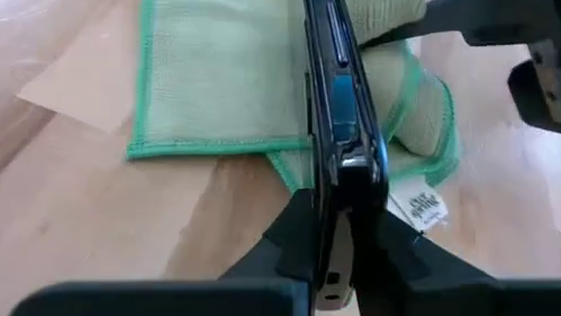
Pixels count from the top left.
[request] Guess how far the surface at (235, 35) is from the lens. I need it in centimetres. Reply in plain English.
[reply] Depth: 19.7cm.
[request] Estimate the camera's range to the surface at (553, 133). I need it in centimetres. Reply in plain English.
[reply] 23.5cm.
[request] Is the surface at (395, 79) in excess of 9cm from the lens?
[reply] yes
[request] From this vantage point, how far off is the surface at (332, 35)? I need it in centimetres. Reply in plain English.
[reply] I'd say 8.5cm.
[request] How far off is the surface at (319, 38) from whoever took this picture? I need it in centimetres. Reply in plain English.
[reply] It's about 8.6cm away.
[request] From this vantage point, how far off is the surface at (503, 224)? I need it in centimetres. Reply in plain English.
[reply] Estimated at 18.2cm.
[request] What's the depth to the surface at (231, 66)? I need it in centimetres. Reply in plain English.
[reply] 18.7cm or so.
